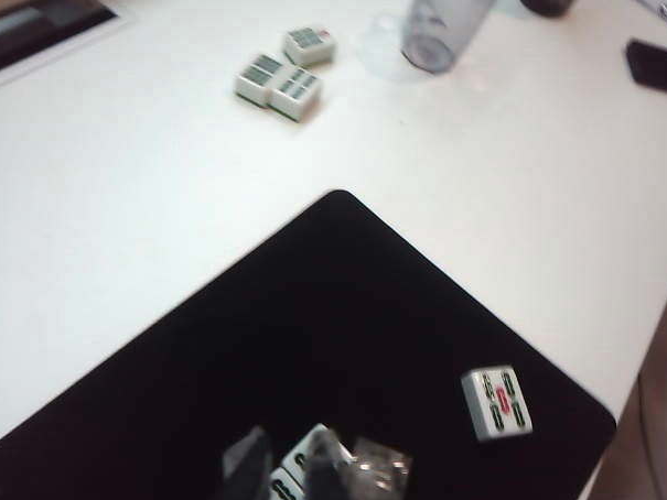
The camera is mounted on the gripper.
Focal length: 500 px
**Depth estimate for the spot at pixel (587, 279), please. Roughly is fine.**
43 centimeters.

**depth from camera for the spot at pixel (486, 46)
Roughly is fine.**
59 centimeters.

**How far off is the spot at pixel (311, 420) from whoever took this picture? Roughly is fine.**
32 centimeters.

